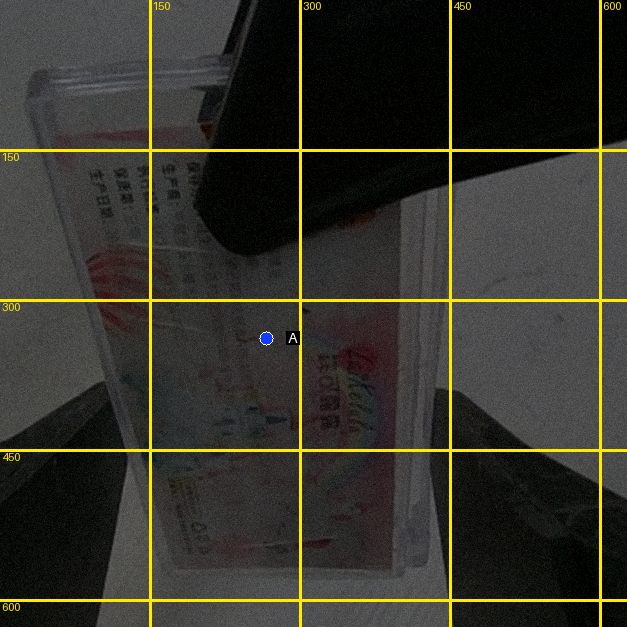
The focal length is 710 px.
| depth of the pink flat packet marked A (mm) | 124 |
